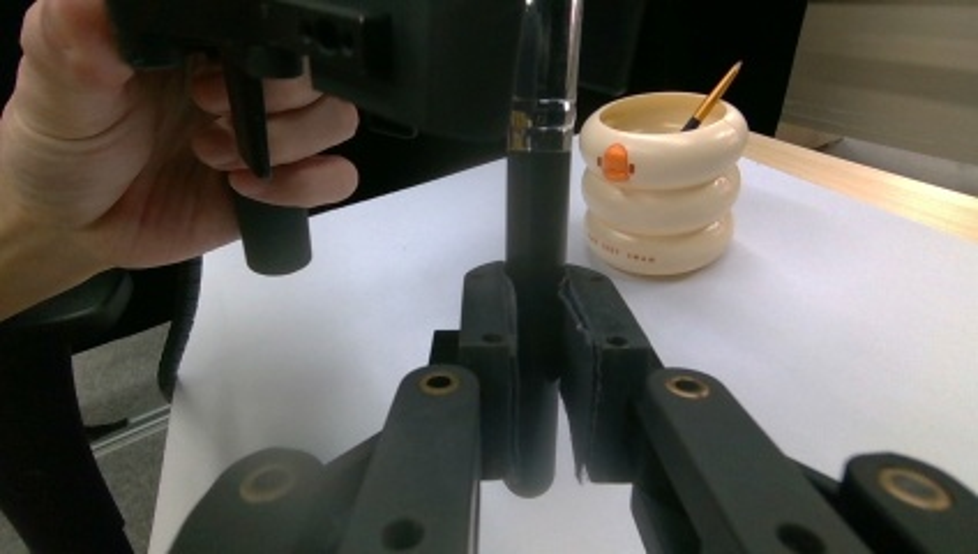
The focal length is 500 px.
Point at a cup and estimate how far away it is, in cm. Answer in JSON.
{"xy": [660, 181], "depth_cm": 29.3}
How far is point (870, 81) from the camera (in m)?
1.307
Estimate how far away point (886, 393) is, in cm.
23.8
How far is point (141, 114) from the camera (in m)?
0.166
